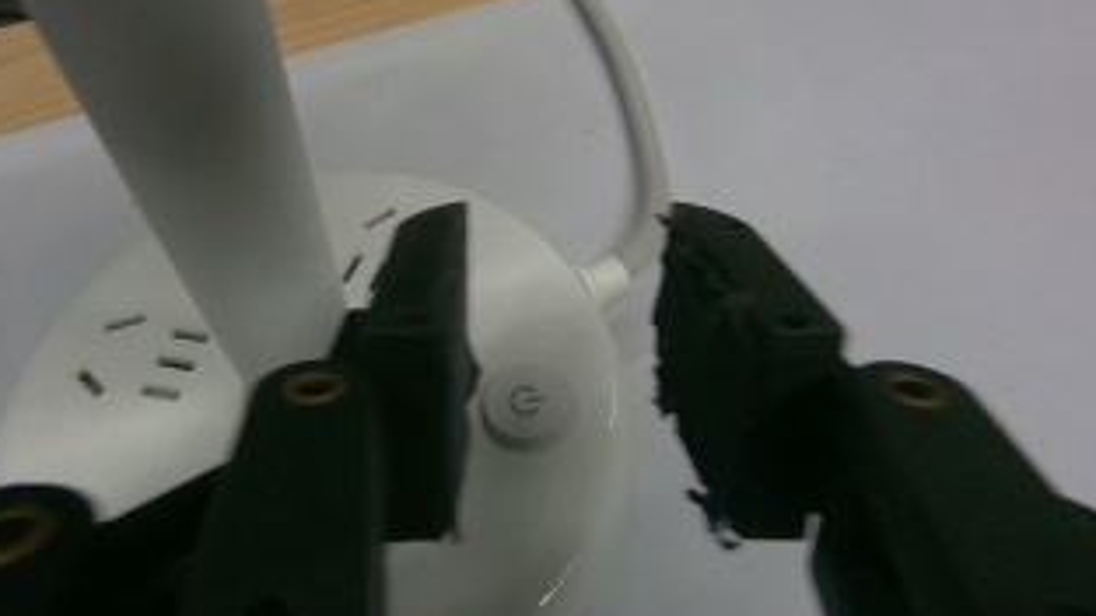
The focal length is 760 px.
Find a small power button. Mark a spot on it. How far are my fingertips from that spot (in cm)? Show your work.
Where the fingertips would meet: pixel (562, 292), depth ≈ 11.4 cm
Small power button: pixel (526, 390), depth ≈ 14.0 cm
Ahead = object depth - fingertip depth = 14.0 - 11.4 = 2.6 cm
Right of the fingertips ≈ -0.4 cm
Down from the fingertips ≈ 2.0 cm
Straight-line distance = sqrt(ahead^2 + right^2 + down^2) = sqrt(2.6^2 + (-0.4)^2 + 2.0^2) = 3.3 cm
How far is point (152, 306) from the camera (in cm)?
15.4
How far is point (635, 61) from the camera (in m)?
0.25
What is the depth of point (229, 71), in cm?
8.2
